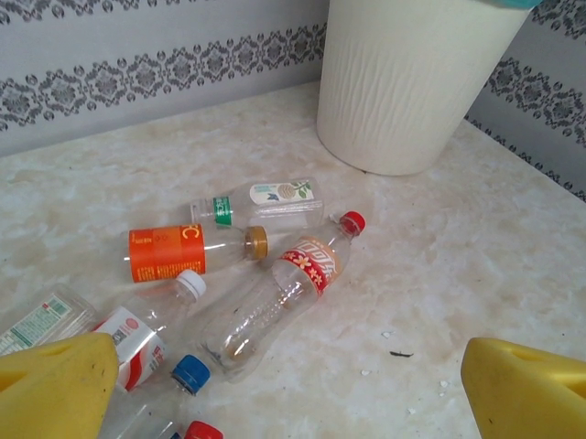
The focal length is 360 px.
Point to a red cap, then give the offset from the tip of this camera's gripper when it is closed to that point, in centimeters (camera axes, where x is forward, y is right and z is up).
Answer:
(353, 221), offset (35.0, 8.2, 3.5)

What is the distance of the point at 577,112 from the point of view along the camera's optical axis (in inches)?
23.64

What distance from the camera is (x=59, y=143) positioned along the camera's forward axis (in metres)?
0.556

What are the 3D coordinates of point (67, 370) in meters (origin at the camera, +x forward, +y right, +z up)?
(0.075, -0.046, -0.031)

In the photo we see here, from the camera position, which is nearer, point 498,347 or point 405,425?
point 498,347

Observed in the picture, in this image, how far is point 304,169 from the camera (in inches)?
22.06

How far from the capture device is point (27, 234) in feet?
1.434

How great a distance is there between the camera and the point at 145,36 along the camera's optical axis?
1.718 feet

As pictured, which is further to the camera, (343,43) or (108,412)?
(343,43)

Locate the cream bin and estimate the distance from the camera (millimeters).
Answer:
(403, 82), 439 millimeters

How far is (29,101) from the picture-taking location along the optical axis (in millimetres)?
496

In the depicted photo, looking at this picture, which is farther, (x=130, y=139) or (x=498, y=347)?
(x=130, y=139)

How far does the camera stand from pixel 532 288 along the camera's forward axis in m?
0.454

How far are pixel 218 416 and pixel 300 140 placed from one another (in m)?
0.431

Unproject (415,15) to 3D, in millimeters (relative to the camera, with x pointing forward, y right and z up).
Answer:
(377, 136, 220)

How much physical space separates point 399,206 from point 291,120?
250 millimetres

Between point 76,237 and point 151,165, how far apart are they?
0.152 m

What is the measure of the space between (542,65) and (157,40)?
645 millimetres

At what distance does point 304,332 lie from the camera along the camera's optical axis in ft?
1.280

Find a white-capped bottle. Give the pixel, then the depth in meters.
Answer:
(151, 324), 0.322 meters
